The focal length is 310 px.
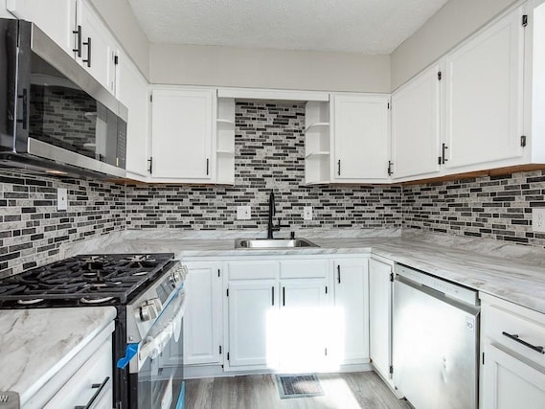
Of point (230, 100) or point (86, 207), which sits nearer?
point (86, 207)

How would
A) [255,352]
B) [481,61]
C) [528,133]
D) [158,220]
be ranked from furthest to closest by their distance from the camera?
1. [158,220]
2. [255,352]
3. [481,61]
4. [528,133]

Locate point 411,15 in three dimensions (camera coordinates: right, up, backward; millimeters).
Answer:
(936, 1276, -2124)

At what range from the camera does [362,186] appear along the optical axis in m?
2.89

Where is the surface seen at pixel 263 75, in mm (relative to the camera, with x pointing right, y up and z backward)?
(-72, 1044, -2493)

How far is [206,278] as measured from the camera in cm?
209

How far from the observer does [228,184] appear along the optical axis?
8.38 ft

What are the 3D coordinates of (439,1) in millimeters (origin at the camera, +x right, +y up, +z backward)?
(1036, 1266, -1964)

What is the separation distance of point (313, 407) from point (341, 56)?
2574 millimetres

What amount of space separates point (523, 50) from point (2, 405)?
2.12 meters

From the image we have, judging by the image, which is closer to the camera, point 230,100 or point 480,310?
point 480,310

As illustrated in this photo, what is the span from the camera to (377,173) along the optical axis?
8.46 feet

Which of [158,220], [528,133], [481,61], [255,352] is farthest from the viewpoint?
[158,220]

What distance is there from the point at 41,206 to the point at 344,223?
7.44 feet

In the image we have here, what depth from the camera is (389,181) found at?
8.47ft

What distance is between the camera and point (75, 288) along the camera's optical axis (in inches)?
42.4

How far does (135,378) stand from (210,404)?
3.56 ft

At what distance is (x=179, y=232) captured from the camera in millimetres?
2636

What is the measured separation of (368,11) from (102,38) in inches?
64.6

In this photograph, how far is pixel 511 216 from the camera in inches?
71.9

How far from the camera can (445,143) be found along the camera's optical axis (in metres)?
1.95

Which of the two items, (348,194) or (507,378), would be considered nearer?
(507,378)

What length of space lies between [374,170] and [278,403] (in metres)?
1.83
